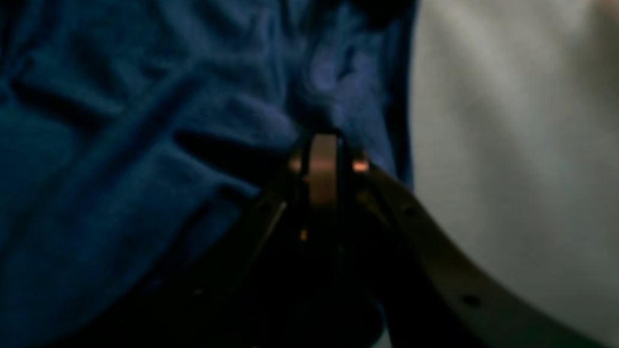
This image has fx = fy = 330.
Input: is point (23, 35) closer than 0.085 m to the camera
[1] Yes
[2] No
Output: 2
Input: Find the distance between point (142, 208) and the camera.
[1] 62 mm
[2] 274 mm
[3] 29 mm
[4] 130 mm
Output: 4
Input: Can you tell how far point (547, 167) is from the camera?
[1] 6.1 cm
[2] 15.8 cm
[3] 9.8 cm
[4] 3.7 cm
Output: 2
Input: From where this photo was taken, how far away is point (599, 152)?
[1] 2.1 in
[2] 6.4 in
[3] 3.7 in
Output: 2
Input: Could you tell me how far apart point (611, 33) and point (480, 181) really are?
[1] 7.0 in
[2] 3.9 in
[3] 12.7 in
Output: 1
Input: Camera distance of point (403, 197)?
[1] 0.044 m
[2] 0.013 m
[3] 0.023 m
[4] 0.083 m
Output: 4
